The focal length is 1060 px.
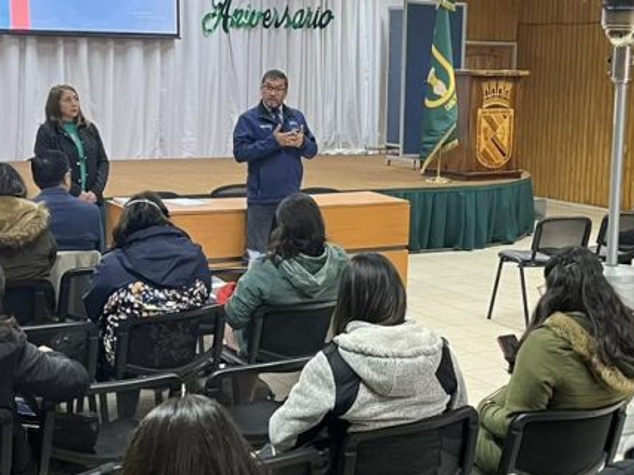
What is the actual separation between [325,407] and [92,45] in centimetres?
937

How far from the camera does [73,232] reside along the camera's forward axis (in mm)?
5007

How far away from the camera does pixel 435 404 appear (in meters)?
2.97

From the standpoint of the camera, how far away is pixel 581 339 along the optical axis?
312cm

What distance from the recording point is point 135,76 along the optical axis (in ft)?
39.0

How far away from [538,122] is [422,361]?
1162cm

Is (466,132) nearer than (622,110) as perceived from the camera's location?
No

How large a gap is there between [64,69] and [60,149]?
5162 mm

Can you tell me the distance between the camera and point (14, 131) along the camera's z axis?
443 inches

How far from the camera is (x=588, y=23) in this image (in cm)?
1298

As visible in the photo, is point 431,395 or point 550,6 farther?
point 550,6

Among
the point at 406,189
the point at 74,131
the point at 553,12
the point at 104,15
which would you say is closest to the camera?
the point at 74,131

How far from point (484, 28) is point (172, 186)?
5.84 meters

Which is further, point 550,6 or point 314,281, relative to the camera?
point 550,6

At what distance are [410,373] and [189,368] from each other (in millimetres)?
1528

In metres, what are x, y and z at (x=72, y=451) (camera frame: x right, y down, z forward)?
(-0.78, 0.69, 3.44)

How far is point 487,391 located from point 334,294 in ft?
5.18

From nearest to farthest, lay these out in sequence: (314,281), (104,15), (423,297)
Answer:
(314,281) → (423,297) → (104,15)

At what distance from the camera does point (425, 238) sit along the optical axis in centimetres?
984

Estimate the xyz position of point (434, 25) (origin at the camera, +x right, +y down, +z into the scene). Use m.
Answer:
(1.31, -2.35, 11.74)

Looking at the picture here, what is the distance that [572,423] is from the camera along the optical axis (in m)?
3.15

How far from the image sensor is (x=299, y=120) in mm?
6820

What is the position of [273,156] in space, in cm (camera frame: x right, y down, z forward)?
(-27, -51, 670)
